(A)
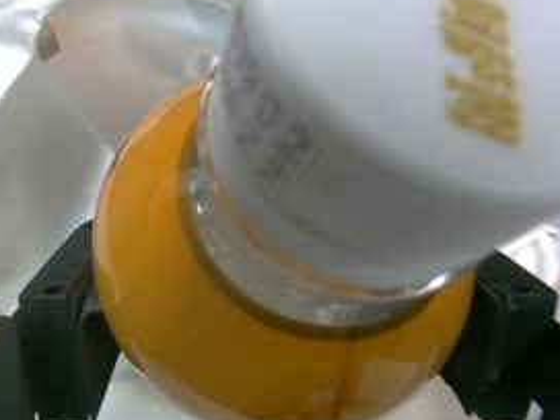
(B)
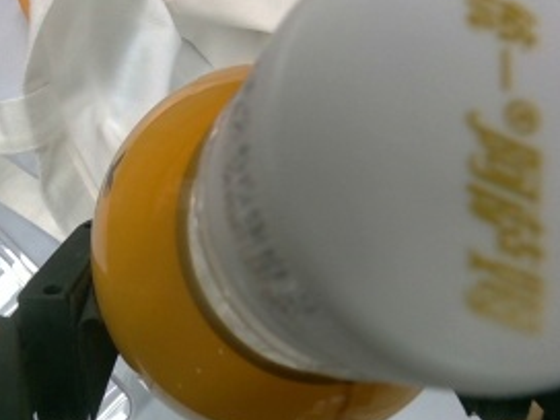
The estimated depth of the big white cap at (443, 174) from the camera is 0.042 m.
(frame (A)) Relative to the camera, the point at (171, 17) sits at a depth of 0.205 m.
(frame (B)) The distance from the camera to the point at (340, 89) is 0.040 m.
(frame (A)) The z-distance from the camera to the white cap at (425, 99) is 0.039 m.
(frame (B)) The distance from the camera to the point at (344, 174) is 0.040 m.
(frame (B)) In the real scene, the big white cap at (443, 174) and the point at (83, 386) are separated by 0.064 m, point to point.
